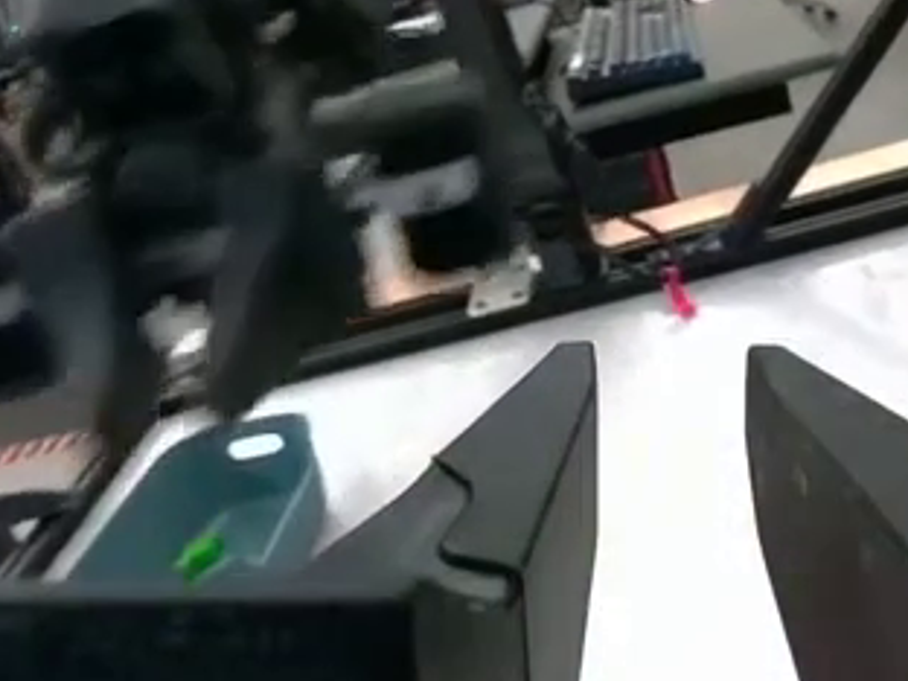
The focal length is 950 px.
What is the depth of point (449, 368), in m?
0.712
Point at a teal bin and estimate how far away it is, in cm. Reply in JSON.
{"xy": [219, 513], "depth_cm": 59.6}
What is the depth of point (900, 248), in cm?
69.3
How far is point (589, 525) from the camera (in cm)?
8.9
